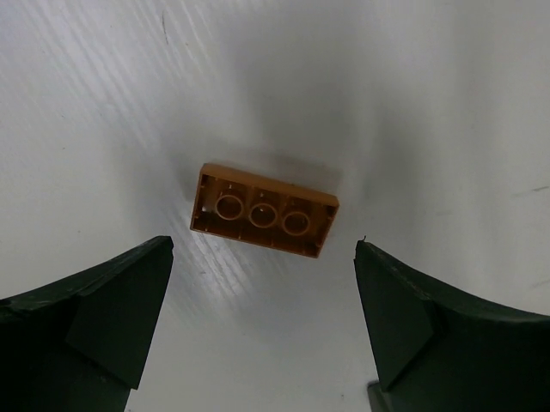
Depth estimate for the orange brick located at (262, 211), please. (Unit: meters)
0.161m.
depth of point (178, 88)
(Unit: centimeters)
14.2cm.
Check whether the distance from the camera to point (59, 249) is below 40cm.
Yep.
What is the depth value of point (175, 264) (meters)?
0.186m.
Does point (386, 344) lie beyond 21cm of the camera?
Nope.
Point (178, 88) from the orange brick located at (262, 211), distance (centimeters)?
6.5cm.
